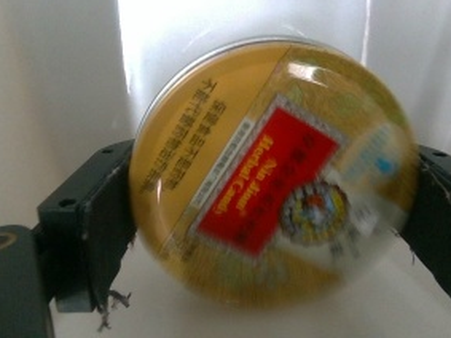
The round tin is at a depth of 2.7 inches.
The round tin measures 2.3 inches across.
